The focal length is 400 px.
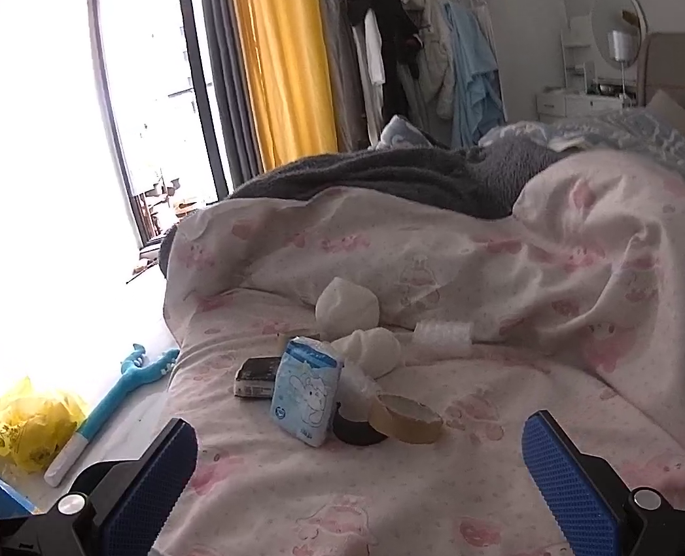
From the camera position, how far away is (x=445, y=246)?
43.0cm

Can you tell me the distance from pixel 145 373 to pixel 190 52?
1.906 m

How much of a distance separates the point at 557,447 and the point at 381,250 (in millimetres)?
383

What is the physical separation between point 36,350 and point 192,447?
1.527 m

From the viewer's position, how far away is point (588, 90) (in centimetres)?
193.9

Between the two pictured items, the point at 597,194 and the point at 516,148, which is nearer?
the point at 597,194

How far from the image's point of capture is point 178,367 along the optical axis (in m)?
0.467

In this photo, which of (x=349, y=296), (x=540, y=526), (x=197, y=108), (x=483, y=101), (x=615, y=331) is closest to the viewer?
(x=540, y=526)

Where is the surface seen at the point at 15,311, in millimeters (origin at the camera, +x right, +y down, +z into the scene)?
(-1169, 95, 1080)

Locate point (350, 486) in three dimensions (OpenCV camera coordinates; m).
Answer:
(0.004, 0.142, 0.249)

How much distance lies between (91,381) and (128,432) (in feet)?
1.319

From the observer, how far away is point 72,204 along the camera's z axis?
1.616 metres

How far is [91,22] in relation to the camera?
1.763 metres

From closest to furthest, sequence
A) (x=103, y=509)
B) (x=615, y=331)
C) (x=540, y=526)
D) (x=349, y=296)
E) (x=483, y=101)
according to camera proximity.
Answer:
1. (x=103, y=509)
2. (x=540, y=526)
3. (x=615, y=331)
4. (x=349, y=296)
5. (x=483, y=101)

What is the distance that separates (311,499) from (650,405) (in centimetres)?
25.8

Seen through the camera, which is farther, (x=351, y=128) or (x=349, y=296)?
(x=351, y=128)

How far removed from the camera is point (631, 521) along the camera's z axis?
55 millimetres

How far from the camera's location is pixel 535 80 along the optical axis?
7.119 ft

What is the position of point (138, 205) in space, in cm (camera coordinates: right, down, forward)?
(-133.0, -48.8, 236.0)

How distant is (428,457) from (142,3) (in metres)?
3.139

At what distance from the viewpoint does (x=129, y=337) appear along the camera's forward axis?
1487 millimetres

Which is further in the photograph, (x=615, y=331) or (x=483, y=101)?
(x=483, y=101)

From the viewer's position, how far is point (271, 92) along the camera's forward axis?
6.374 ft
